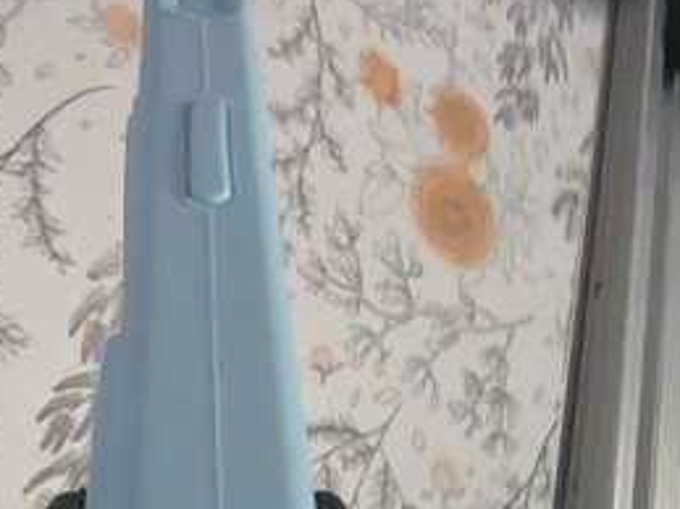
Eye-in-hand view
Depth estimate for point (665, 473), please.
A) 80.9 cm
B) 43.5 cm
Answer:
B
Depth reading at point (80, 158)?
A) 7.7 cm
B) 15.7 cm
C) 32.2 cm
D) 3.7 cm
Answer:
C
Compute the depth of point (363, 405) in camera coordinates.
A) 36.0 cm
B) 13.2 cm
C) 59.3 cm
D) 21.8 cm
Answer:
A
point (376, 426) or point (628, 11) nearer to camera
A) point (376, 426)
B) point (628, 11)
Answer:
A
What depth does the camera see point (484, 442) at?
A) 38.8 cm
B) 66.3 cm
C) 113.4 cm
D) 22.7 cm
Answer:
A
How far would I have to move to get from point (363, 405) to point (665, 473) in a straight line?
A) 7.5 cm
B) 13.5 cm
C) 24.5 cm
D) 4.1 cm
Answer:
B
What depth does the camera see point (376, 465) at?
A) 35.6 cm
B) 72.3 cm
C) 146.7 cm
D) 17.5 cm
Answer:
A
